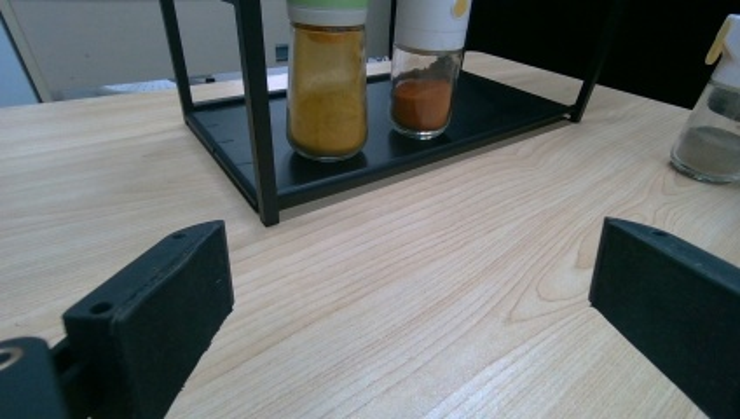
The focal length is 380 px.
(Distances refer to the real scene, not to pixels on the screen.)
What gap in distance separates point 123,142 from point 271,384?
0.30m

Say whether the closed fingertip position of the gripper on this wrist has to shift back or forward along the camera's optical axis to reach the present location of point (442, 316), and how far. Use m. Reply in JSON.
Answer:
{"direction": "forward", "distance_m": 0.092}

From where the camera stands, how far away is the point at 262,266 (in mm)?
231

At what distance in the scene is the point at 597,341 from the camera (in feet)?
0.65

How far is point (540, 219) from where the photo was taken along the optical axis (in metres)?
0.29

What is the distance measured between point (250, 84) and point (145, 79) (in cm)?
151.5

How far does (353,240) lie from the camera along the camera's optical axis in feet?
0.84

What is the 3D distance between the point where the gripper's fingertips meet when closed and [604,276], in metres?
0.05

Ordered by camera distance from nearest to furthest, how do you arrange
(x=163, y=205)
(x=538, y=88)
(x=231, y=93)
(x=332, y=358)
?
(x=332, y=358) → (x=163, y=205) → (x=231, y=93) → (x=538, y=88)

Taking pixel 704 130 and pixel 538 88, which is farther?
pixel 538 88

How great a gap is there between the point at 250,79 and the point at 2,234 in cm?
19.4

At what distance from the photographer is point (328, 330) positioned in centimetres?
19.5

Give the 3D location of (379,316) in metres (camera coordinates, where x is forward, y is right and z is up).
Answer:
(0.204, 0.005, -0.057)

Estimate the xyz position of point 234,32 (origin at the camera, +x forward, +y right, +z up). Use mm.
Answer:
(1522, -546, 719)

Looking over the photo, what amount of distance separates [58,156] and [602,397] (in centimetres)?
43.1

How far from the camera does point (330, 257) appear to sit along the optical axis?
0.24 m

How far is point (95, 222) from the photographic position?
0.839 ft

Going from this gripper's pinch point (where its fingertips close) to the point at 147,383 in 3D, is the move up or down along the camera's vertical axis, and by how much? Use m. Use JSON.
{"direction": "down", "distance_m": 0.022}

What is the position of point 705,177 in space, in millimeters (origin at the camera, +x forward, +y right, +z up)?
(346, 308, 31)

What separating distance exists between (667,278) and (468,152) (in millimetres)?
311

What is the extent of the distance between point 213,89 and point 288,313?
15.65 inches

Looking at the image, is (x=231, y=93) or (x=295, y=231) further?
(x=231, y=93)

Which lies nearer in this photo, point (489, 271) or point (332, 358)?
point (332, 358)

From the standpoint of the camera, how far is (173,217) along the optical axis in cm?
26.5

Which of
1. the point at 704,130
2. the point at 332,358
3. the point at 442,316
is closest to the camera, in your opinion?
the point at 332,358

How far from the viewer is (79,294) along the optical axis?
8.06 inches

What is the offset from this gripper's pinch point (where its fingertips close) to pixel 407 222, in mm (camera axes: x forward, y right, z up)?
(161, 17, -1)
